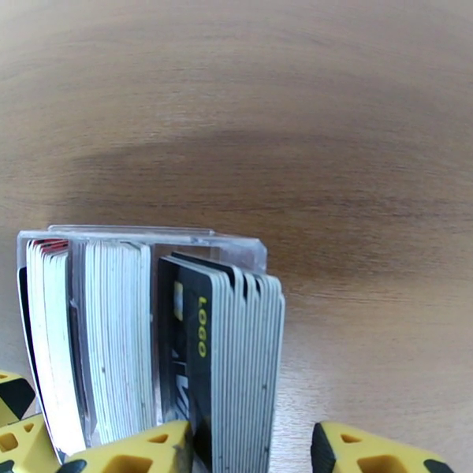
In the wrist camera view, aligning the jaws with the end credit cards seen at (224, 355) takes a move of 0.5in to the left and 1.1in up.
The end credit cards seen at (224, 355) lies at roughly 3.1in from the camera.
